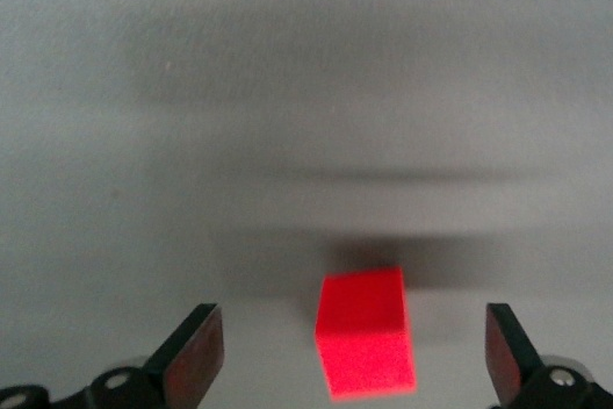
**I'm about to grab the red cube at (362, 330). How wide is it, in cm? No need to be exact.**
Roughly 3 cm.

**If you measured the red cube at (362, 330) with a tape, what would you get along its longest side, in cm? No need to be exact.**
Roughly 5 cm.

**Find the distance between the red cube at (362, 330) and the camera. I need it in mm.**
Roughly 161 mm.

